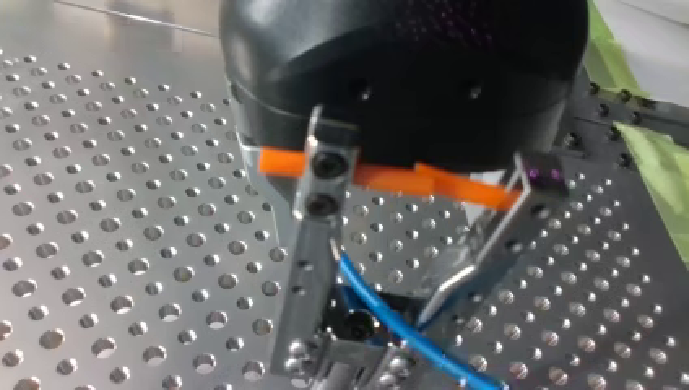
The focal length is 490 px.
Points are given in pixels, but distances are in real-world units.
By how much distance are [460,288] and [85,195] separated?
220 millimetres

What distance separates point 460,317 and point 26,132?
264 millimetres

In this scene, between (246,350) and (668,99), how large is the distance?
0.430 m

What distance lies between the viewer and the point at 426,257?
0.865 ft

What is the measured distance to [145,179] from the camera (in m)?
0.258

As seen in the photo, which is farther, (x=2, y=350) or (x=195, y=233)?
(x=195, y=233)

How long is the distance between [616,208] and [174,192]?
273 mm

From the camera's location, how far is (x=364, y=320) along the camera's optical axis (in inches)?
3.66

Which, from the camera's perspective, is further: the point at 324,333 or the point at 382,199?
the point at 382,199

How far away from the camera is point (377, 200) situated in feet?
0.932

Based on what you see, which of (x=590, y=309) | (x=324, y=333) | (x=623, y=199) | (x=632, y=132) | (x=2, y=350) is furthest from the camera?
(x=632, y=132)

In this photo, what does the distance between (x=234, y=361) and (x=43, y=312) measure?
0.266ft

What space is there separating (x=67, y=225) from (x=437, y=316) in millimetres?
205

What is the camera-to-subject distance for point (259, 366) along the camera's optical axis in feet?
0.678

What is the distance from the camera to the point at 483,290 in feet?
0.273

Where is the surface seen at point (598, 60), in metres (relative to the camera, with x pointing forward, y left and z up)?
(0.456, -0.229, 0.138)

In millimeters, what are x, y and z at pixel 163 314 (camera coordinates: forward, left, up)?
(214, 81, -45)

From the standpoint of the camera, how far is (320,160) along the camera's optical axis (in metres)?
0.057

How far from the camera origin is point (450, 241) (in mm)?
275

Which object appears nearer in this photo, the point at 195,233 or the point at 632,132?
the point at 195,233

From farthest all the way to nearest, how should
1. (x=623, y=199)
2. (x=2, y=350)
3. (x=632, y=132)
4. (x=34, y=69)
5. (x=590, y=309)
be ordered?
(x=632, y=132) > (x=623, y=199) > (x=34, y=69) > (x=590, y=309) > (x=2, y=350)

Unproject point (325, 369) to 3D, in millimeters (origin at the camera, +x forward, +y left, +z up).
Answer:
(98, 5, -32)

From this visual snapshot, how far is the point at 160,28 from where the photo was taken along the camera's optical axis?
1.143ft
